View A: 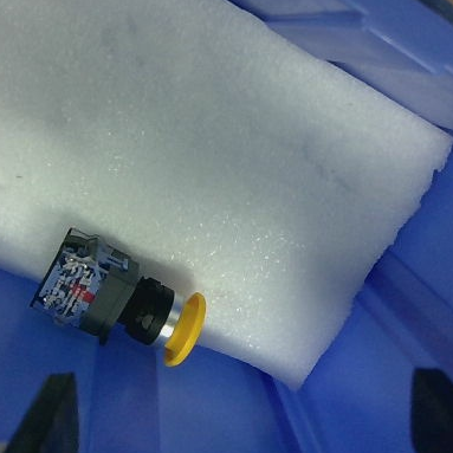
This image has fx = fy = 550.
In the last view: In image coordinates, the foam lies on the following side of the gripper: left.
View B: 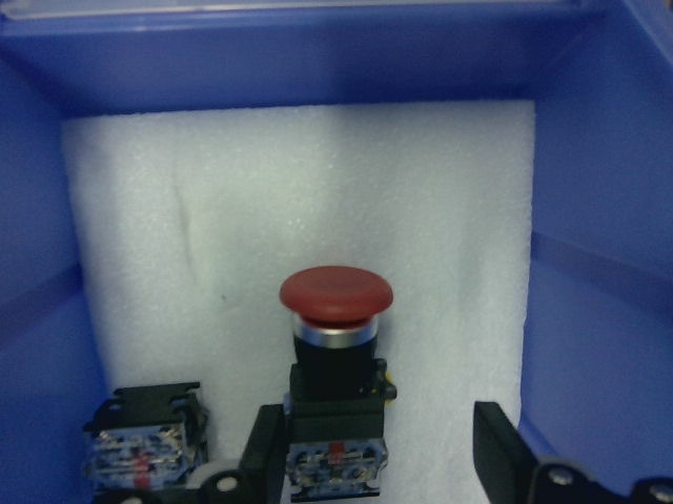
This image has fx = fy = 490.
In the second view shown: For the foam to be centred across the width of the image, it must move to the right.
